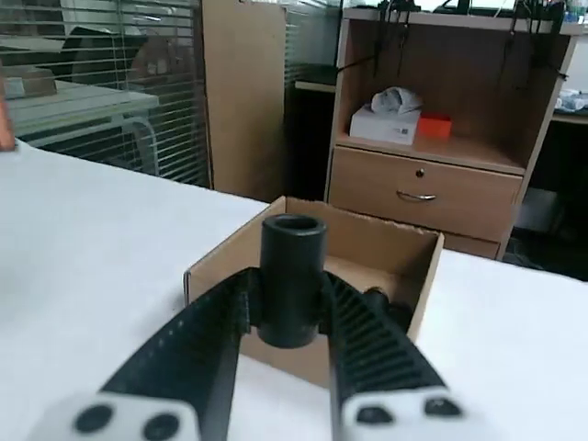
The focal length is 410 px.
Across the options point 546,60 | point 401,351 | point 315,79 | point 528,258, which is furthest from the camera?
point 528,258

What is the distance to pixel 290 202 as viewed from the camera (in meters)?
0.401

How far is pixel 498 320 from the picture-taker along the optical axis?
0.339 meters

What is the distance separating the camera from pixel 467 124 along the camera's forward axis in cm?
131.3

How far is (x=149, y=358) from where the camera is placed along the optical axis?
0.090 meters

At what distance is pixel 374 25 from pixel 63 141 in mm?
846

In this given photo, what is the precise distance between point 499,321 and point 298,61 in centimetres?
152.2

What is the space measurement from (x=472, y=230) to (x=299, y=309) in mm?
1130

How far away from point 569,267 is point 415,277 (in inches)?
67.25

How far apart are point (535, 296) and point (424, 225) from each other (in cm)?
84.1

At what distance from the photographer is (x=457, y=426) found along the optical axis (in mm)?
71

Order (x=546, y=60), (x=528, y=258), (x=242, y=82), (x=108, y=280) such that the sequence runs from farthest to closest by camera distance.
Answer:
(x=528, y=258)
(x=242, y=82)
(x=546, y=60)
(x=108, y=280)

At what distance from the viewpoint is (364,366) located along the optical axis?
0.292ft

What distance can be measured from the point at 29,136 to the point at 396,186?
2.915ft

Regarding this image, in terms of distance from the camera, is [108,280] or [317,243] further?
[108,280]

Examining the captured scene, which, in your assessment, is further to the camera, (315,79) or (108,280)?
(315,79)

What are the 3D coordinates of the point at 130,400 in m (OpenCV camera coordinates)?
(-0.032, 0.033, 0.076)

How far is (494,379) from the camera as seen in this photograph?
281mm

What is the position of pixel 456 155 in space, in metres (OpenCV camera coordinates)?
(0.412, -0.174, 1.111)

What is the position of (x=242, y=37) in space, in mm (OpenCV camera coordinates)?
(-176, -538, 1218)

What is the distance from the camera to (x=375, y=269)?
0.387 meters

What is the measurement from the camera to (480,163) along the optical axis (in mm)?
1079
